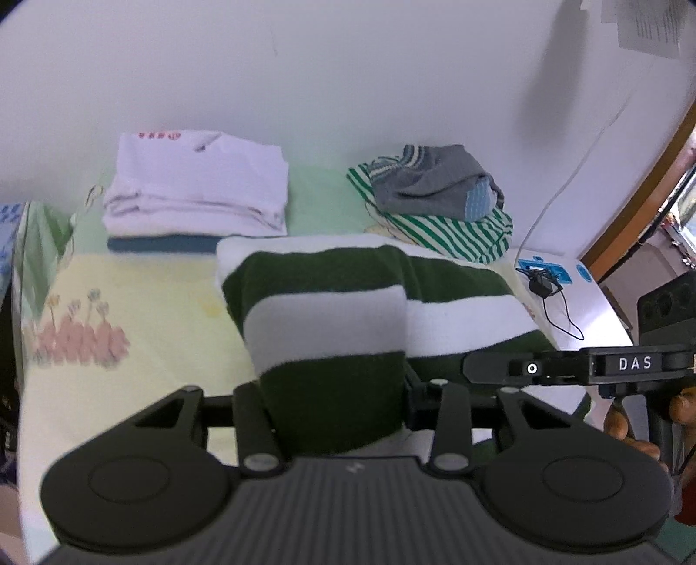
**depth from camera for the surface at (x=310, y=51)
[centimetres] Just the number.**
41.5

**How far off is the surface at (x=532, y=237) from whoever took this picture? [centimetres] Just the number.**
101.5

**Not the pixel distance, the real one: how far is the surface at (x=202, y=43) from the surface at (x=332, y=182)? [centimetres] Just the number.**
35.8

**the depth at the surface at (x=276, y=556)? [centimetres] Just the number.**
3.7

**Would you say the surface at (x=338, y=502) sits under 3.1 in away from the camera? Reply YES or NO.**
YES

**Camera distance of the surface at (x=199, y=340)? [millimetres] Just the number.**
316

